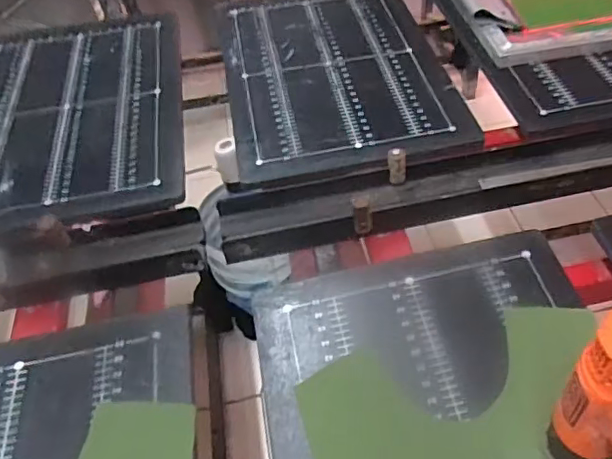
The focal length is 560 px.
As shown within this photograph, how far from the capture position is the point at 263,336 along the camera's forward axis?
26.74 inches

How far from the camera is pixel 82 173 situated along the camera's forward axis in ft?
2.967

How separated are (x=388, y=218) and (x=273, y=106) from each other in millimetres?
308

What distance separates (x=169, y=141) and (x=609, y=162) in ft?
2.250

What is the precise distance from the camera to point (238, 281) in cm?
152.5

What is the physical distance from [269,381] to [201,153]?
128.8 centimetres

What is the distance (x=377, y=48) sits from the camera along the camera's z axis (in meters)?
1.040

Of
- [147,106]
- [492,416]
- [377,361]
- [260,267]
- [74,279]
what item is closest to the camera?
[492,416]

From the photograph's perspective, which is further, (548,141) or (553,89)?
(553,89)

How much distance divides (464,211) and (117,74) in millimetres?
680

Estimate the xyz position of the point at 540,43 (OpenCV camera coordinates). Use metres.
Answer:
(0.425, -0.338, 0.977)

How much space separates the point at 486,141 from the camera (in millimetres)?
912

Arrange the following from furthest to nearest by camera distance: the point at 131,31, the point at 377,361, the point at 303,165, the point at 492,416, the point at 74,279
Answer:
1. the point at 131,31
2. the point at 303,165
3. the point at 74,279
4. the point at 377,361
5. the point at 492,416

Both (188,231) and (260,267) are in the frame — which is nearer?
(188,231)

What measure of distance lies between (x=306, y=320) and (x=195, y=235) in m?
0.212

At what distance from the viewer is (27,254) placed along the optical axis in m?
0.764

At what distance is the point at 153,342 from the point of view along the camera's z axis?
2.317ft

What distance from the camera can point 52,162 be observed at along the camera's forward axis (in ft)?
3.040

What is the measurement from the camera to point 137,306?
87.5cm

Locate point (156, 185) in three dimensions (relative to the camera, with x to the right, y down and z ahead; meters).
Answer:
(-0.222, -0.066, 0.871)

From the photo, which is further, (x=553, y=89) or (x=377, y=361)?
(x=553, y=89)

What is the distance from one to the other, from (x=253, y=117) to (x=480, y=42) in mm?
434

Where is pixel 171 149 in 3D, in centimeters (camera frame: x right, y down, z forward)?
(-21.5, -12.9, 93.4)
